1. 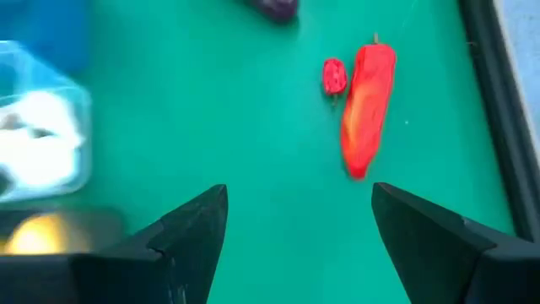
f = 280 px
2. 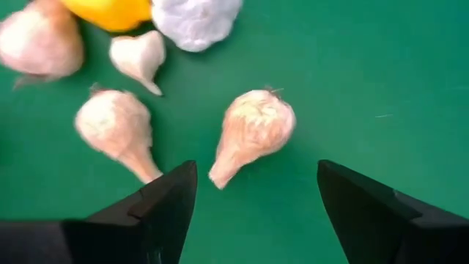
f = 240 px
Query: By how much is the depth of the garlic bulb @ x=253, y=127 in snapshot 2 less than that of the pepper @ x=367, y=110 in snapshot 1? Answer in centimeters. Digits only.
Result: 12.9
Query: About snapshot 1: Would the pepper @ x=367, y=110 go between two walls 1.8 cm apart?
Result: No
